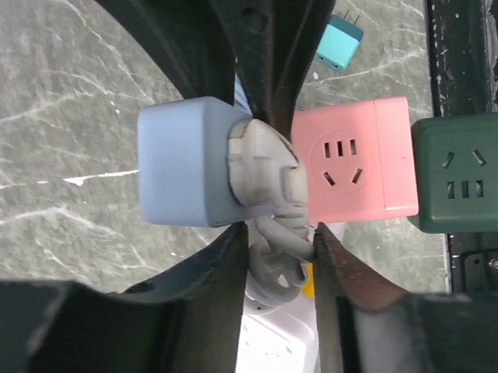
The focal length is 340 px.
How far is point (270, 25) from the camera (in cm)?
10.1
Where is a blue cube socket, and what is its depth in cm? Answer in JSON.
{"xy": [341, 36], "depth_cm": 35.7}
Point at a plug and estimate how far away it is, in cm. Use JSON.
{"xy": [479, 151], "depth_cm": 15.6}
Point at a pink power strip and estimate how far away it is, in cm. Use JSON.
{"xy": [351, 136], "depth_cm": 16.4}
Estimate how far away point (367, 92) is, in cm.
39.0
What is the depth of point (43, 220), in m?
0.381
